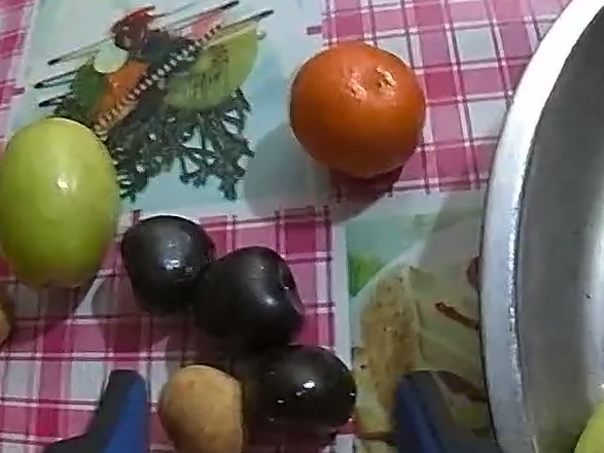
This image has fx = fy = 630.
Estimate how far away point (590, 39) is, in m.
0.142
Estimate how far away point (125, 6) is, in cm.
23.0
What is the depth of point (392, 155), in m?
0.158
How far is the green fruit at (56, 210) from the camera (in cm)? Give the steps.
Actual size ≈ 4.9 cm
Edges: (56, 117), (56, 289)
Apparent size = 289 - 117 = 172 px
Depth = focal length · actual size / apparent size = 630 · 4.9 / 172 = 17.9 cm
